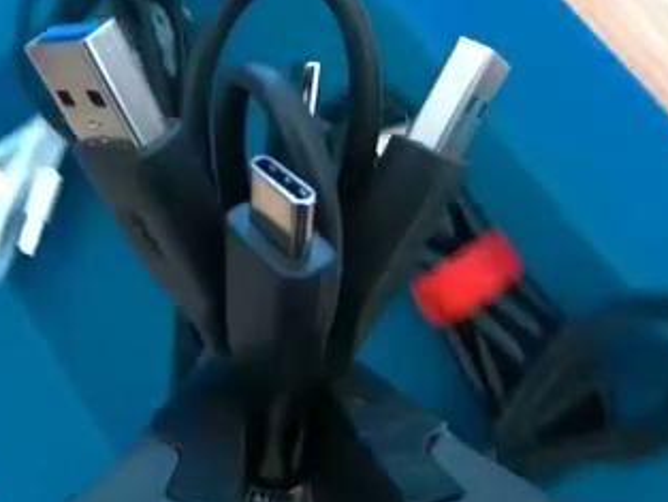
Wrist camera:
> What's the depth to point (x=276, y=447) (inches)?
Depth: 3.5 inches.
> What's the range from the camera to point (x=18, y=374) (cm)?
21.1 centimetres or so.
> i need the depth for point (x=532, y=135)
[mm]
Somewhere near 214 millimetres.
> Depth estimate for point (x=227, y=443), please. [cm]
Roughly 7.1 centimetres.
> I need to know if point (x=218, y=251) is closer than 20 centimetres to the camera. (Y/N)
Y
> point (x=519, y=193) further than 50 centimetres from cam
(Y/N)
N
